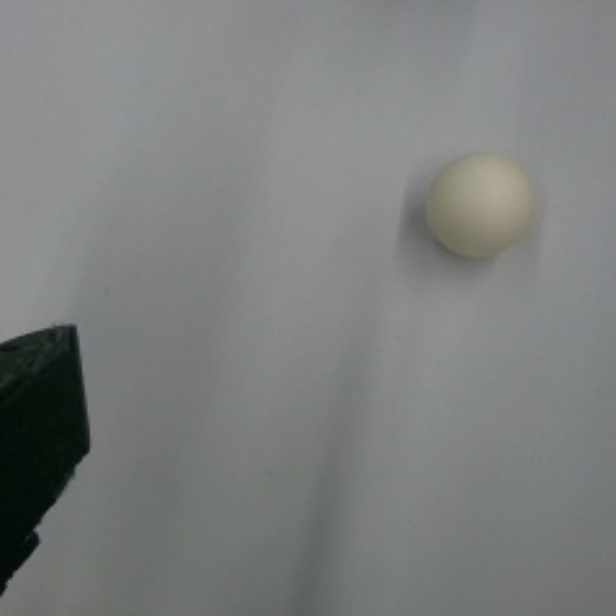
Planning a pinch grasp on the white ball at (x=478, y=211): how wide is it? Roughly is fine. -> 38mm.
How far away from the viewer does the white ball at (x=478, y=211) sit? Roughly is fine. -> 200mm.
